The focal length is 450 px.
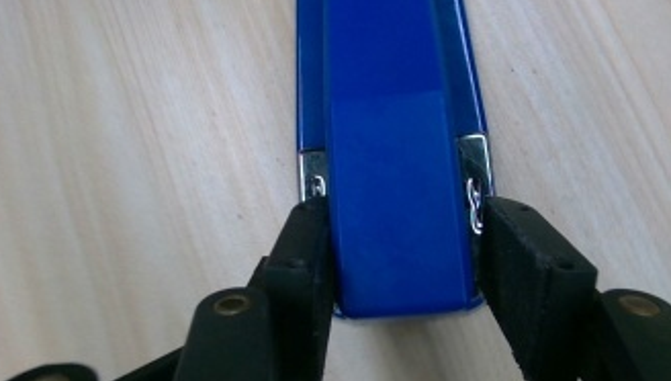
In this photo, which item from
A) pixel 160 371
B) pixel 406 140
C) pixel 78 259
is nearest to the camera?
pixel 160 371

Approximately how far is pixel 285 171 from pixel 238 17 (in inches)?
2.19

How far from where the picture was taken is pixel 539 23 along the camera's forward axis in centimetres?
14.0

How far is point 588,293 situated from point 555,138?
3.12 inches

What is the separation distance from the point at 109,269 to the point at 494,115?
0.432ft

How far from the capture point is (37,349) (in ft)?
0.48

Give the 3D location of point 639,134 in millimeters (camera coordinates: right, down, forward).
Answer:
(94, -17, 130)

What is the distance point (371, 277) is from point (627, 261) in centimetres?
8.9

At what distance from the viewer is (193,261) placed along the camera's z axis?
0.14m

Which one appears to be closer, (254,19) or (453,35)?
(453,35)

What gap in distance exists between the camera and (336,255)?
0.289 ft

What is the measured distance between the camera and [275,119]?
0.15 m

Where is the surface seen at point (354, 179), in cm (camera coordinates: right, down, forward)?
(0.4, -0.2, 8.9)

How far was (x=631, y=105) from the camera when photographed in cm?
13.2

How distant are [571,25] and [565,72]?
0.02 meters

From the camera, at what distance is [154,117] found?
0.15 m

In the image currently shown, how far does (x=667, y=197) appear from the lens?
4.96 inches

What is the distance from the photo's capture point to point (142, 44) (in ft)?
0.52

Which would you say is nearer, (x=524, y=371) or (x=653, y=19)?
(x=524, y=371)

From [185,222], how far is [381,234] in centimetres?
8.2

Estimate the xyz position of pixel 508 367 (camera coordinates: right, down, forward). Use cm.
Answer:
(5.1, 5.2, 12.5)

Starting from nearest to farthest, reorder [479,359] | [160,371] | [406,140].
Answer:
[160,371] < [406,140] < [479,359]

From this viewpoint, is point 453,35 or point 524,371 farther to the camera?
point 453,35
